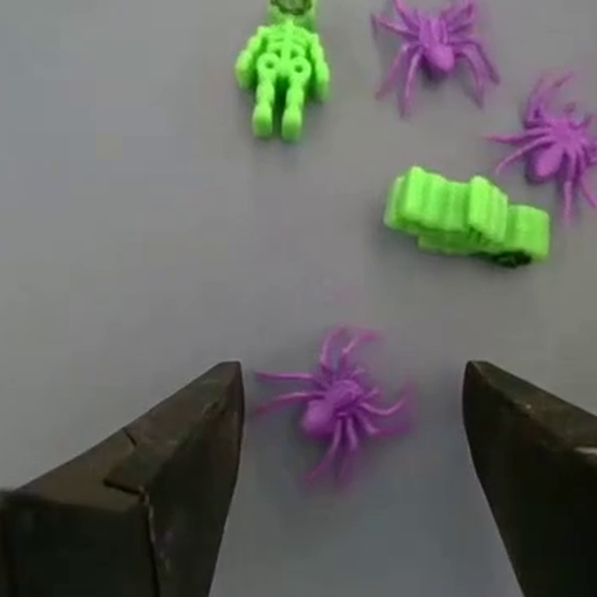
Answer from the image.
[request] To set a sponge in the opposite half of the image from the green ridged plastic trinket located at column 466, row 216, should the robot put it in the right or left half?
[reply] left
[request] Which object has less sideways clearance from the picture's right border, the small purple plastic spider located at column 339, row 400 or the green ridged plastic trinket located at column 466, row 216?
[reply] the green ridged plastic trinket
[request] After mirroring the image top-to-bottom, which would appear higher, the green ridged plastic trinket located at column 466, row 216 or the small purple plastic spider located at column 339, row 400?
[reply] the small purple plastic spider
